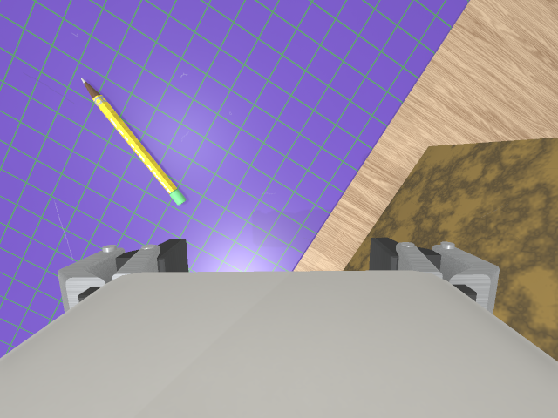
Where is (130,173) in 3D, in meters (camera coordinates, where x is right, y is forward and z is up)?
(-0.130, 0.231, 0.031)

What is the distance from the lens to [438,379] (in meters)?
0.035

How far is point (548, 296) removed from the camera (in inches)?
13.73

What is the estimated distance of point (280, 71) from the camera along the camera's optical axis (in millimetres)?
219

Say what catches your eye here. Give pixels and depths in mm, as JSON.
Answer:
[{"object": "pencil", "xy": [135, 144], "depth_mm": 218}]

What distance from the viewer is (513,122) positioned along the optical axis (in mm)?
824

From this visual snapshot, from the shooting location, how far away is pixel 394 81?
0.731 feet

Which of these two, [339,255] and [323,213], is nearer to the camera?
[323,213]

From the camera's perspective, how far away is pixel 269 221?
24.3cm

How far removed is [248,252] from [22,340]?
23.9cm

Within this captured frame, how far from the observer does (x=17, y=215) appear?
235 millimetres

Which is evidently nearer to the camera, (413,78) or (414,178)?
(413,78)

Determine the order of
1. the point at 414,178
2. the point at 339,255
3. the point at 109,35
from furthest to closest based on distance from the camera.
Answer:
the point at 339,255 > the point at 414,178 > the point at 109,35

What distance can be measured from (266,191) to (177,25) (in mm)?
150

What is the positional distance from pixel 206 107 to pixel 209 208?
0.087 metres

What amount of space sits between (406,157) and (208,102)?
77.2 centimetres

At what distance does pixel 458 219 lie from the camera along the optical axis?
0.561 m

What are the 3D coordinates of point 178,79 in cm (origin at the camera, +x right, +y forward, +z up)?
(-8.3, 21.7, 10.6)
